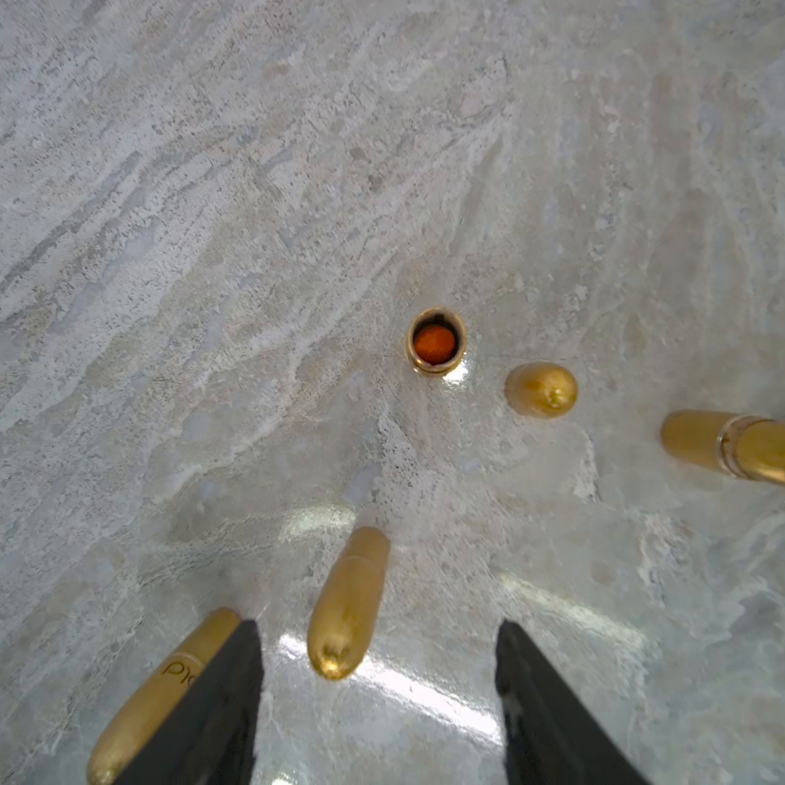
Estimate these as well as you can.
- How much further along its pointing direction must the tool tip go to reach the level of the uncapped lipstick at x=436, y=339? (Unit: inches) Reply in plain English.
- Counting only the direction the gripper points, the uncapped lipstick at x=436, y=339 is ahead of the jaw tips by 2in.
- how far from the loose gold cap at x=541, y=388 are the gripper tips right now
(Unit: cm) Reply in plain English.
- Measured from the fingertips, the loose gold cap at x=541, y=388 is 9cm away.
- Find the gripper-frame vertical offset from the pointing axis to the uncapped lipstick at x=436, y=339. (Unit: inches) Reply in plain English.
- The gripper's vertical error to the uncapped lipstick at x=436, y=339, expressed in its own frame, is 2in up.
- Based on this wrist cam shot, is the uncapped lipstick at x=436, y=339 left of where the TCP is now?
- nope
